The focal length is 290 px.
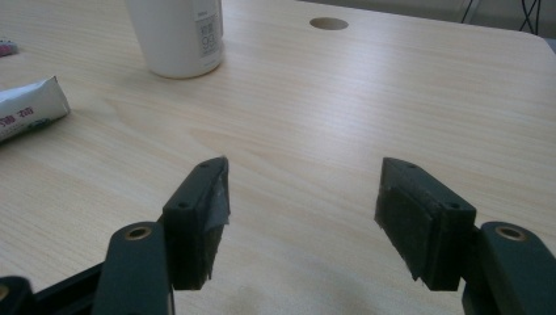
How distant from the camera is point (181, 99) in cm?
23.4

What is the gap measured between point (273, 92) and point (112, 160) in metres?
0.132

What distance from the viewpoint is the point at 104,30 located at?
13.37 inches

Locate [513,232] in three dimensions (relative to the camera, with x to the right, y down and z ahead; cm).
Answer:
(5.4, 1.7, 6.5)

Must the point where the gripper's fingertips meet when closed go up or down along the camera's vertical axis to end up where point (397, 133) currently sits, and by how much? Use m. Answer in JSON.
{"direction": "up", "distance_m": 0.024}

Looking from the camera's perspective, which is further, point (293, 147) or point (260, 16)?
point (260, 16)

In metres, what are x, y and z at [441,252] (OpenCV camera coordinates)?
(0.040, 0.024, 0.070)

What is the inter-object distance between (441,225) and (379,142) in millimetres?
133

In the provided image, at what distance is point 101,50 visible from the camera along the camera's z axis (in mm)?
300

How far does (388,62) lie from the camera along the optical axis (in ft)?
0.936

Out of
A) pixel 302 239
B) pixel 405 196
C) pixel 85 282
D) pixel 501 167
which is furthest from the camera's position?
pixel 501 167

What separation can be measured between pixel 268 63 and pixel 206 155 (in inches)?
5.38

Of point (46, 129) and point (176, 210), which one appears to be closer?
point (176, 210)

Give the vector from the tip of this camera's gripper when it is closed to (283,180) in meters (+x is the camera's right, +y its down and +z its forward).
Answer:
(-0.005, 0.007, 0.059)

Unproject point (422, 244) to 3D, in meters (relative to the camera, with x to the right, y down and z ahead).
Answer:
(0.038, 0.023, 0.074)

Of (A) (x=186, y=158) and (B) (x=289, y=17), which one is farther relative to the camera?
(B) (x=289, y=17)

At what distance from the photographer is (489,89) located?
247 millimetres

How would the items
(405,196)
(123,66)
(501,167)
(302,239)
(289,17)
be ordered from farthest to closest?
(289,17), (123,66), (501,167), (302,239), (405,196)

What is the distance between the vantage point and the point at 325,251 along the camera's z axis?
0.139 meters

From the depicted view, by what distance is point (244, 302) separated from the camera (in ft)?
0.397

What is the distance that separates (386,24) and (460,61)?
118 mm

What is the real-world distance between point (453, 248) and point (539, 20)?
5.116ft

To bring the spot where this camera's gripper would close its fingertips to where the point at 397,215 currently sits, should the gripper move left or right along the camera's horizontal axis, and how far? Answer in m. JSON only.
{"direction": "right", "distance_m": 0.028}

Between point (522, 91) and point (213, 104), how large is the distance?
10.44 inches

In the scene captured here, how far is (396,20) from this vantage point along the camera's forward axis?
0.379m

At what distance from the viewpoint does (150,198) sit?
0.527 feet

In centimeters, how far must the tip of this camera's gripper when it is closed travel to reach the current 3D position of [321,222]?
4.9
